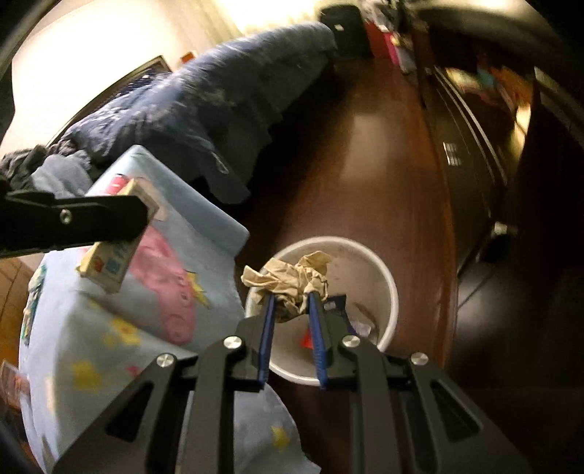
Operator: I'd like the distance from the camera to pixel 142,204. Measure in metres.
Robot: Pixel 142,204 sits about 0.081 m away.
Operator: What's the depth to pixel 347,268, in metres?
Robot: 0.394 m.
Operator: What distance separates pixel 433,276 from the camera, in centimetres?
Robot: Around 47.8 cm.
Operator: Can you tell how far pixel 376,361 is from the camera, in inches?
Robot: The camera is 2.5 in from pixel 376,361.
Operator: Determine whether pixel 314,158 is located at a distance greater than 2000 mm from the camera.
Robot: No
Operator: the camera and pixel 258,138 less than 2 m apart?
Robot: Yes
